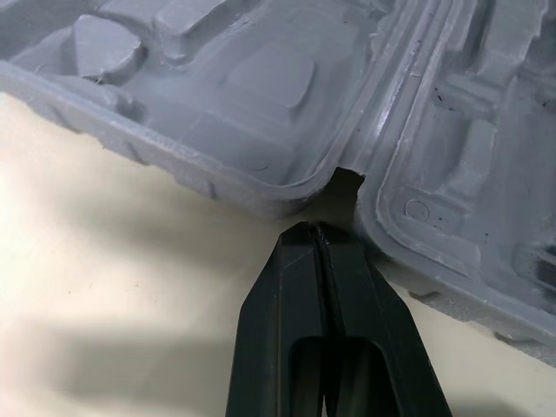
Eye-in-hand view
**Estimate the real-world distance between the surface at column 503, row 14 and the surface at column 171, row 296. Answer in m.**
Roughly 0.160m in a straight line.

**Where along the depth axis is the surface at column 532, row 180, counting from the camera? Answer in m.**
Roughly 0.121m.

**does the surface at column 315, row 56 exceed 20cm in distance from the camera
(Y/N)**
N

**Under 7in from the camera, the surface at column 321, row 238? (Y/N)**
Y

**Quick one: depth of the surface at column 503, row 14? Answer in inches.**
Around 5.2in.

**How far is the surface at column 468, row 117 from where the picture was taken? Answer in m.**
Depth: 0.123m.

